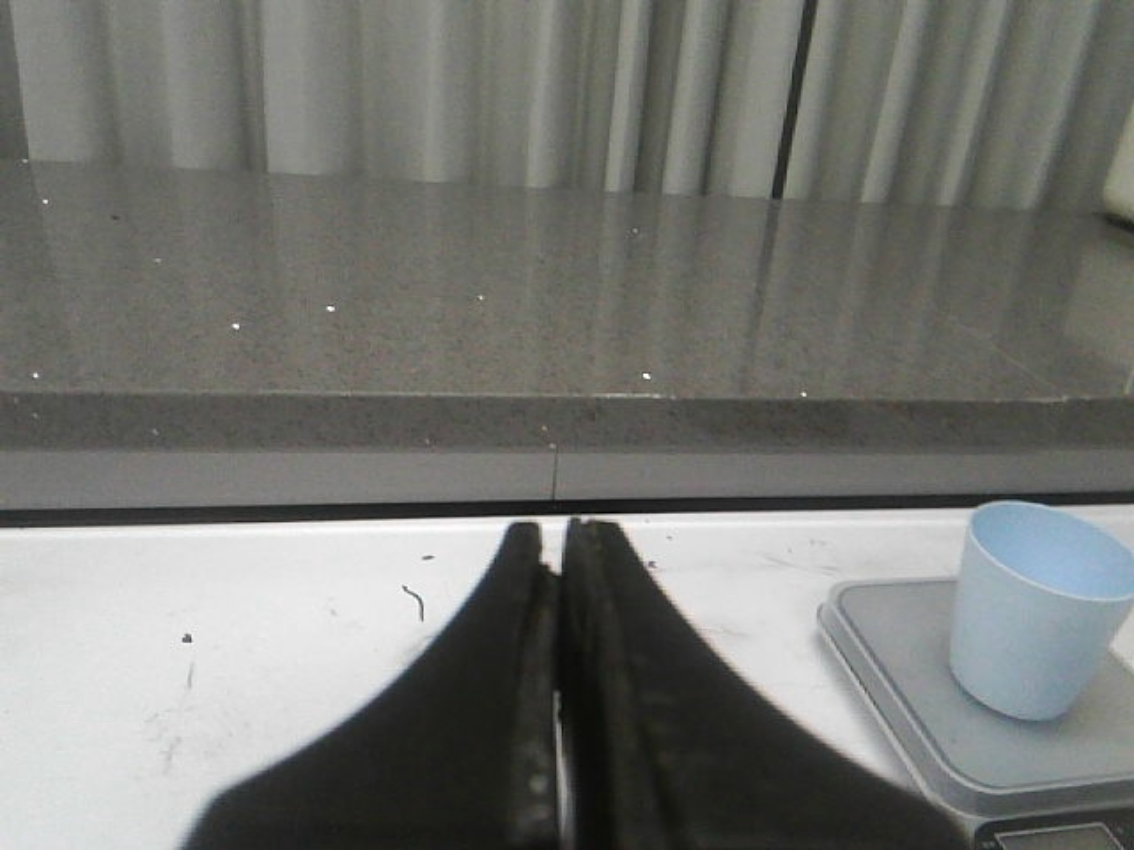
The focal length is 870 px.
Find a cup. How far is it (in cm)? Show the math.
Location: (1010, 636)
Edge pixels: (1019, 718), (1061, 511)
Apparent size = √((1061 − 1019)² + (718 − 511)²) = 211 px
True size ≈ 10.1 cm
Depth = focal length × true size / apparent size = 870 × 10.1 / 211 = 41.6 cm
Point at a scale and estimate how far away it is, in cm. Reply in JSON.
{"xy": [1025, 783], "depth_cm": 38.3}
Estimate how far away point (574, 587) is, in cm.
10.7
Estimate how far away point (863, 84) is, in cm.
119.6
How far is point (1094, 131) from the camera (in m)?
1.251
